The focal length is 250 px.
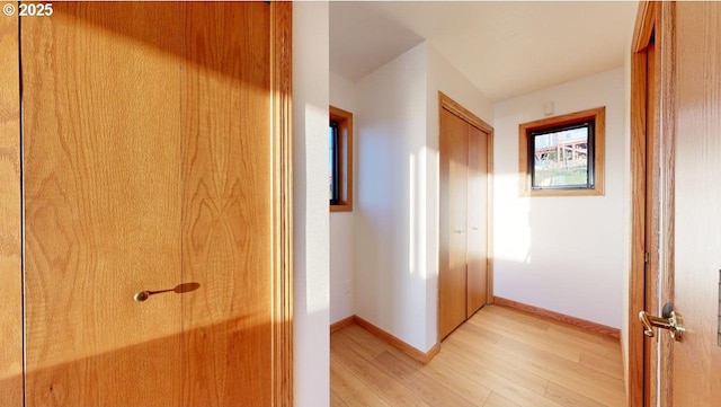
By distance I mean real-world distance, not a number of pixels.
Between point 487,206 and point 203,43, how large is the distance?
294 cm

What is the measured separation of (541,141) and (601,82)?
0.65 m

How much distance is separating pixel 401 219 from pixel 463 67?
1.46 m

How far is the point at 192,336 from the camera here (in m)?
0.82

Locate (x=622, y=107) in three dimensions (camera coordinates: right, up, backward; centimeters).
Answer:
(228, 84, -220)

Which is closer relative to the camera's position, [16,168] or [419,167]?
[16,168]

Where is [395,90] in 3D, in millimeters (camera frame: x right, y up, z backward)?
(296, 940, -2107)

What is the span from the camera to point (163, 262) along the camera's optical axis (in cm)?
77

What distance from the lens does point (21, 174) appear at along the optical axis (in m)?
0.60

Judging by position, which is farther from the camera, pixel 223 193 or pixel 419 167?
pixel 419 167

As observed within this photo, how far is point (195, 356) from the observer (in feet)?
2.73

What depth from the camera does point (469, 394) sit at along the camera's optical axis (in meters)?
1.60

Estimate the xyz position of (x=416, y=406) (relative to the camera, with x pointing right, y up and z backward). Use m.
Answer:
(0.33, -1.21, -1.51)

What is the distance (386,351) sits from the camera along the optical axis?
6.73ft

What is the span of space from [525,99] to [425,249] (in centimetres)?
214

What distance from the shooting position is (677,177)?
0.62 metres

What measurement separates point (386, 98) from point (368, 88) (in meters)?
0.28

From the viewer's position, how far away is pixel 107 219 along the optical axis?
27.4 inches

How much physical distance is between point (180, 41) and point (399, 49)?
5.30ft

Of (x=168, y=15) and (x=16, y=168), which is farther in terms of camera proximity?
(x=168, y=15)

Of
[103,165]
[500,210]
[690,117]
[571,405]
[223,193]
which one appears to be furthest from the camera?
[500,210]

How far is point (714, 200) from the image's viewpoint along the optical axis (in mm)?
438

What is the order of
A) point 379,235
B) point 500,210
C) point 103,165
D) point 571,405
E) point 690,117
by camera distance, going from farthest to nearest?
point 500,210, point 379,235, point 571,405, point 103,165, point 690,117
